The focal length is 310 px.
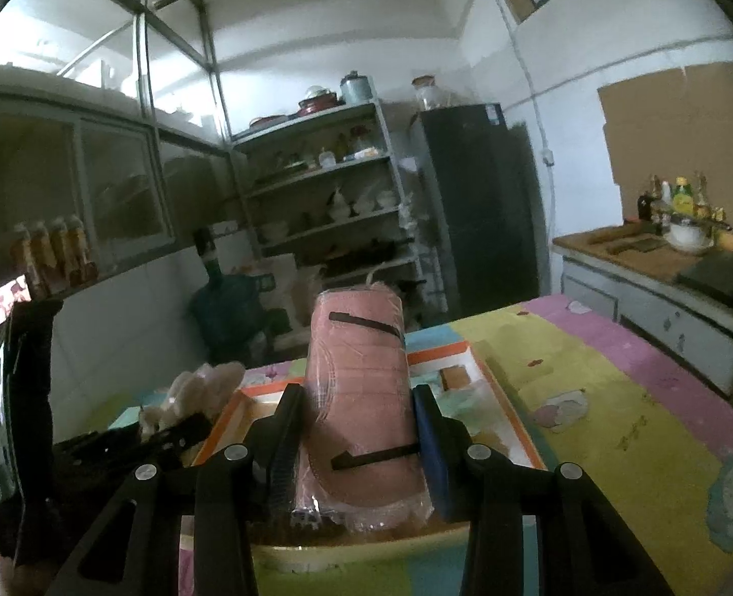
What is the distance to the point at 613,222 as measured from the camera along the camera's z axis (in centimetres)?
118.1

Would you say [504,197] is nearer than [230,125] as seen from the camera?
Yes

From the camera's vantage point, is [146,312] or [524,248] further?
[524,248]

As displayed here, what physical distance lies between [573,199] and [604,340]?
5.265 ft

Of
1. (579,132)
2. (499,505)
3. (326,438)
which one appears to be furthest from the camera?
(579,132)

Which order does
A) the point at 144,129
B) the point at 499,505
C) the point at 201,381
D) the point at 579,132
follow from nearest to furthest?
the point at 499,505, the point at 201,381, the point at 144,129, the point at 579,132

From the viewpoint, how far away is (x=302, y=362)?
48.1 cm

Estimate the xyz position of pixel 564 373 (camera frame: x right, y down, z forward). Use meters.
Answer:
(0.214, 0.079, 0.280)

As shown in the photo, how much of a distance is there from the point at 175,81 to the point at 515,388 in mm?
2268

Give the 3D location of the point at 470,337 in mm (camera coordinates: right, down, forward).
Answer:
(146, 54, 419)

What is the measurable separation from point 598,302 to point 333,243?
171.9 cm

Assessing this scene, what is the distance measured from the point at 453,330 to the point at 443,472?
0.400 m

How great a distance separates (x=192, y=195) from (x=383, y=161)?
1235 millimetres

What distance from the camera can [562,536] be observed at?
0.044 meters

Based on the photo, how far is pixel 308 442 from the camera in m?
0.099

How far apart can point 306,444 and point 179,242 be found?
137.3 cm

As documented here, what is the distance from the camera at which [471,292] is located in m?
1.927

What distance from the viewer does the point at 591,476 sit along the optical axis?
6.27 inches

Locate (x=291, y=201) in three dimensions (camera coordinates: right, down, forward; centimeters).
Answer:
(-52.4, -67.9, 208.5)

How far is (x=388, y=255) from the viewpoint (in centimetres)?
208.2

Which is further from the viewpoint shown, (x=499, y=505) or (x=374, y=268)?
(x=374, y=268)

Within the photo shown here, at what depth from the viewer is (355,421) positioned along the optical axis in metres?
0.102

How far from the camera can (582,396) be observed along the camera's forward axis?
240 mm
